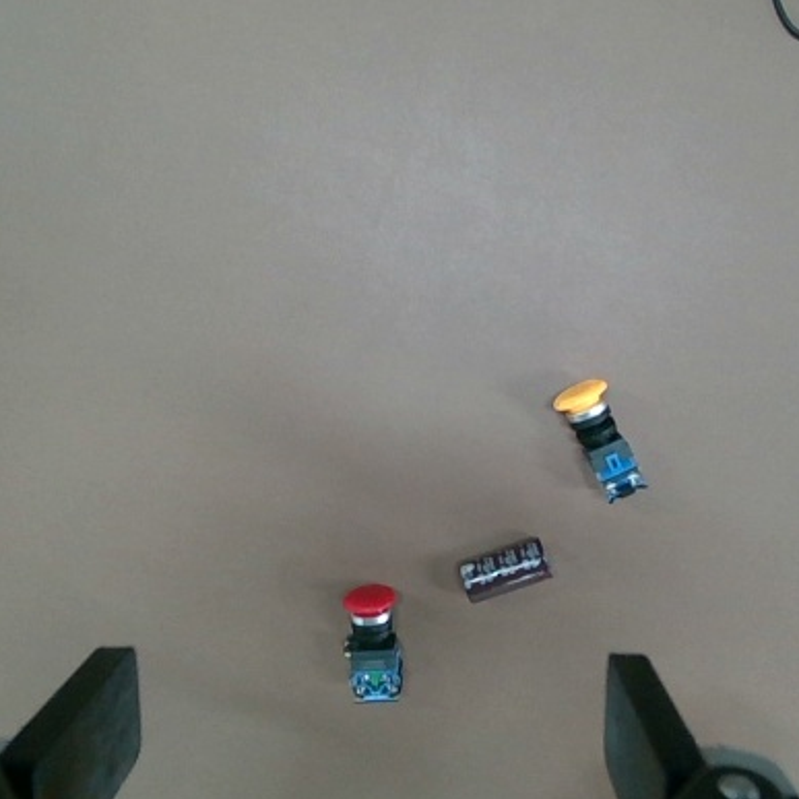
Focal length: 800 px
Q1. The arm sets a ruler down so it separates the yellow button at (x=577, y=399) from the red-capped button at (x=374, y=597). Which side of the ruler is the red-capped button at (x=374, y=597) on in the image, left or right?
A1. left

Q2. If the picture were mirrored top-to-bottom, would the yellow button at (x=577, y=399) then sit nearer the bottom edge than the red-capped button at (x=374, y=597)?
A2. yes

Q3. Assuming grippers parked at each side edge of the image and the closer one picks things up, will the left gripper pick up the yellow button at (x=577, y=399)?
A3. no

